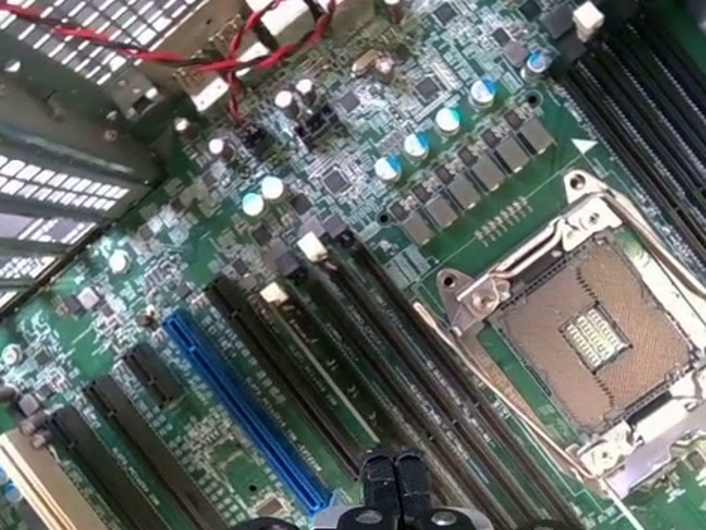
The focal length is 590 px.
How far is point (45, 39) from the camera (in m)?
0.150
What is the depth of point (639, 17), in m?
0.193
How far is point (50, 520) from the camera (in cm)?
21.8
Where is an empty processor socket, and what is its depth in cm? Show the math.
Location: (597, 330)
Edge pixels: (547, 272), (642, 401)
Size in pixels = sqrt((642 - 547)^2 + (401 - 272)^2) = 160 px
Actual size: about 5.6 cm
Depth = focal length * actual size / size in pixels = 590 * 5.6 / 160 = 20.6 cm
